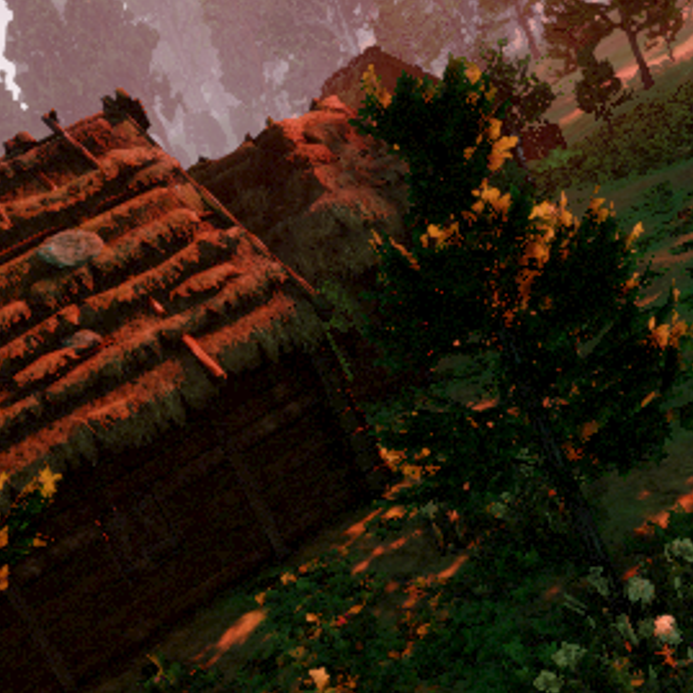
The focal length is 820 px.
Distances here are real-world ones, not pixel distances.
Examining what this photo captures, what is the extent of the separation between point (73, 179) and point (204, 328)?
4.28m

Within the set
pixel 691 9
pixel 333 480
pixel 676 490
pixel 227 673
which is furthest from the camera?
pixel 691 9

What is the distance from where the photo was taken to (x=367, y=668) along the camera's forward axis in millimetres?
10160

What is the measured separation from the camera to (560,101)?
5616 centimetres

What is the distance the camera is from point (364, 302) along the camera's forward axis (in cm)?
1854

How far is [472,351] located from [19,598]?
7523 mm

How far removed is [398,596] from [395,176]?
36.8 feet

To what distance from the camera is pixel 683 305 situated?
17924 millimetres

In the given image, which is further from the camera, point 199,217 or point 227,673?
point 199,217

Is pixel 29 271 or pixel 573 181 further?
pixel 573 181

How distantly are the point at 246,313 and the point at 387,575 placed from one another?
4.58 metres

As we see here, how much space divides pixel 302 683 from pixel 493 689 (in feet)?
7.67

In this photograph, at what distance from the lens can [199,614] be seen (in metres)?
12.5

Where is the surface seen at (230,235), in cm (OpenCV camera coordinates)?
(-202, -179, 1391)

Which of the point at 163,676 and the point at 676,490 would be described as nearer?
the point at 163,676

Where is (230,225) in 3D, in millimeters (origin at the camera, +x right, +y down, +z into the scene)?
(-2073, -2017, 14316)

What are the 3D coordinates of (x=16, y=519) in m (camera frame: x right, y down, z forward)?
(-2.90, 1.52, 6.74)

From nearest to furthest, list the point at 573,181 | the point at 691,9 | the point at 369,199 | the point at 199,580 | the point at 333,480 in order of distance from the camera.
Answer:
the point at 199,580 < the point at 333,480 < the point at 369,199 < the point at 573,181 < the point at 691,9

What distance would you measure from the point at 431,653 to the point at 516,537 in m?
2.13

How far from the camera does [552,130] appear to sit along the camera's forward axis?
38.9 m

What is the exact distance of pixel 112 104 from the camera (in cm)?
1595

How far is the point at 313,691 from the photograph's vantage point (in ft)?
31.8

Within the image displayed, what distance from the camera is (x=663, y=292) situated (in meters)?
19.3
